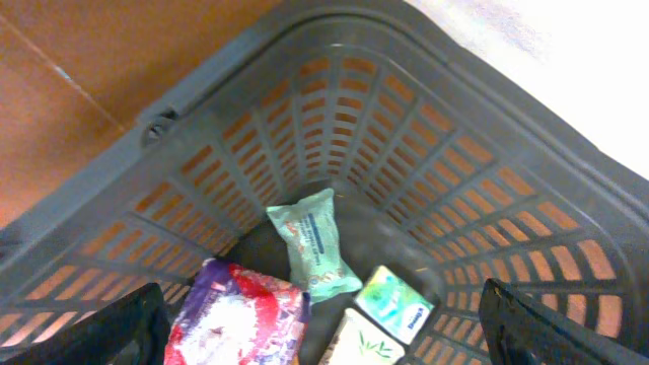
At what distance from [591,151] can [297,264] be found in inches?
11.20

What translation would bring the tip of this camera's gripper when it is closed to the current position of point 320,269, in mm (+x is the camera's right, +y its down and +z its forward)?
(-5, 60, 266)

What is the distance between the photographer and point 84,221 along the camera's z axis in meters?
0.176

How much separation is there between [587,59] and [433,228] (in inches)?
10.17

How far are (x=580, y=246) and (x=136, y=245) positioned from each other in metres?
0.304

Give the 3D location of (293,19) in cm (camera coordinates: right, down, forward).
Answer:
(-2.1, -10.3, 20.6)

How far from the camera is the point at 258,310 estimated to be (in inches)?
12.16

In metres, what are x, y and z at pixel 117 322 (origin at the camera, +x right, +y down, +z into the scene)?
(-0.048, 0.032, 0.075)

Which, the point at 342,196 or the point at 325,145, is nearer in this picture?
the point at 325,145

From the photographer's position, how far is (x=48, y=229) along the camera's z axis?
16.3 cm

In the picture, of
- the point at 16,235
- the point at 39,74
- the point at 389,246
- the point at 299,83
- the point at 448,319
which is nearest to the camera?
the point at 16,235

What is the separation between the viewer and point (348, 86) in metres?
0.267

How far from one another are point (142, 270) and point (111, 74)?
0.648ft

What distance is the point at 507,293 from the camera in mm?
81

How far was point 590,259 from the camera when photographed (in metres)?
0.212

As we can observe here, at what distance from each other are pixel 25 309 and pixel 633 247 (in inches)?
13.76

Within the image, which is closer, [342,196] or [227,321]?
[227,321]

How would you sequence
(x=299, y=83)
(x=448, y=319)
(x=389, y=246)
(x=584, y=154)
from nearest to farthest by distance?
1. (x=584, y=154)
2. (x=299, y=83)
3. (x=448, y=319)
4. (x=389, y=246)

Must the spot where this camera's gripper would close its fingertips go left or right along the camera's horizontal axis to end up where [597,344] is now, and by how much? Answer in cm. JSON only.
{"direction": "right", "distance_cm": 5.1}

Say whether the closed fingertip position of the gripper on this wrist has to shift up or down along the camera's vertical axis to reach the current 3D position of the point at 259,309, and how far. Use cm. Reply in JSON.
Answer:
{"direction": "down", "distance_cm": 8.5}

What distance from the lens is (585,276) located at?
0.714 ft

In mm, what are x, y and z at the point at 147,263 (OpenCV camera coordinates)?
(-143, 64, 262)

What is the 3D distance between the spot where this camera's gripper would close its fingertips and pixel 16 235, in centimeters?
16.5

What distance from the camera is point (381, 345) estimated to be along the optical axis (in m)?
0.356

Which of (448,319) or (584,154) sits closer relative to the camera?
(584,154)

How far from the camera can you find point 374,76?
24.7 cm

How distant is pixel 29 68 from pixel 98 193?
0.614 ft
